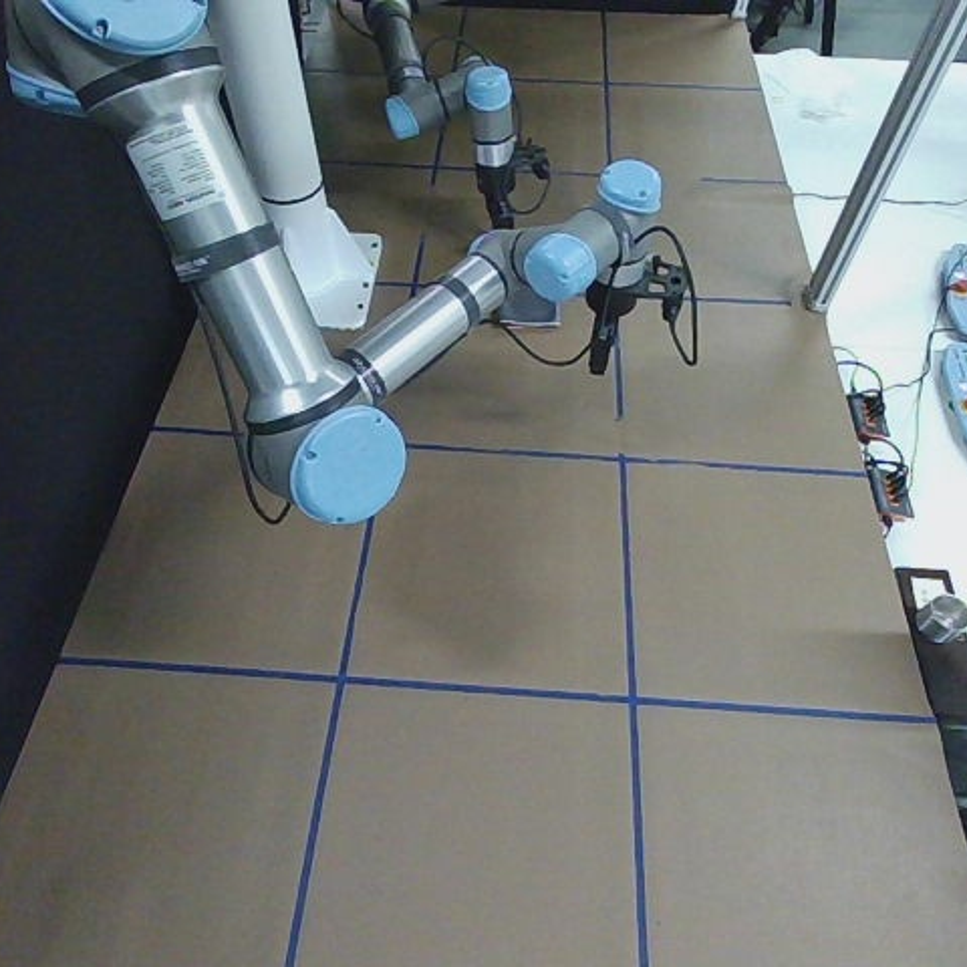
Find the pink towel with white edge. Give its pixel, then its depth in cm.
(524, 307), 143.0 cm
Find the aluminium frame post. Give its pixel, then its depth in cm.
(943, 33), 102.0 cm
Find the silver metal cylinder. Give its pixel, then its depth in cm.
(943, 617), 109.0 cm
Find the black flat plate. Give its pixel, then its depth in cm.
(951, 673), 106.4 cm
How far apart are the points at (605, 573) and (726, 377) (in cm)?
47.1
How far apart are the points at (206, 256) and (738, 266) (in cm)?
119.3
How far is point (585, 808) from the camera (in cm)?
93.0
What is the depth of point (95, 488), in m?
1.283
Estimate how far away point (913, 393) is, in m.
1.454
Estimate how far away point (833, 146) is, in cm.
194.9
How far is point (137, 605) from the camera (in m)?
1.085
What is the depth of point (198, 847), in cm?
90.6
